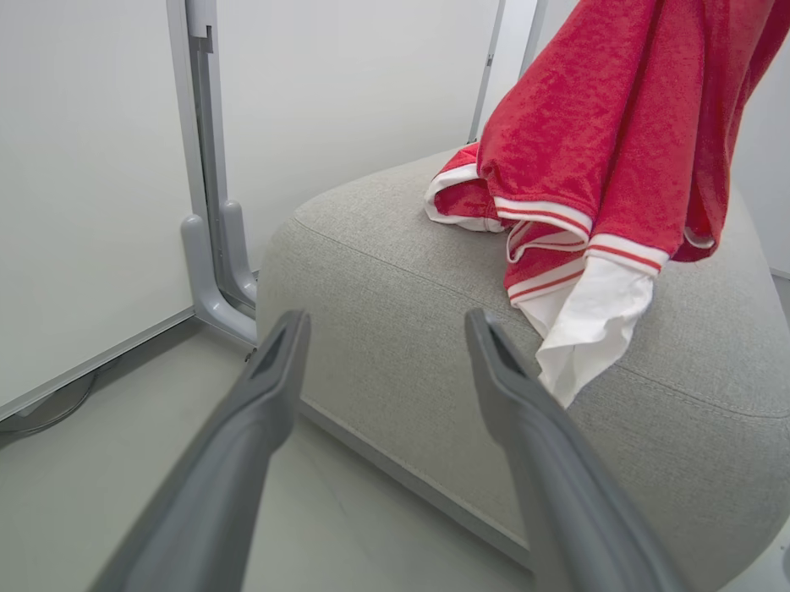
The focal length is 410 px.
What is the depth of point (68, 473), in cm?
51.7
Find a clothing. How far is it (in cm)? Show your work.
Position in the image: (588, 145)
Opposite edges: (524, 73), (720, 235)
Size in pixels = √((720 - 524)² + (235 - 73)²) = 254 px
Actual size ≈ 18.3 cm
Depth = focal length · actual size / size in pixels = 410 · 18.3 / 254 = 29.5 cm
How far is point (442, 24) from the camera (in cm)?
103.8
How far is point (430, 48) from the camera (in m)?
1.034
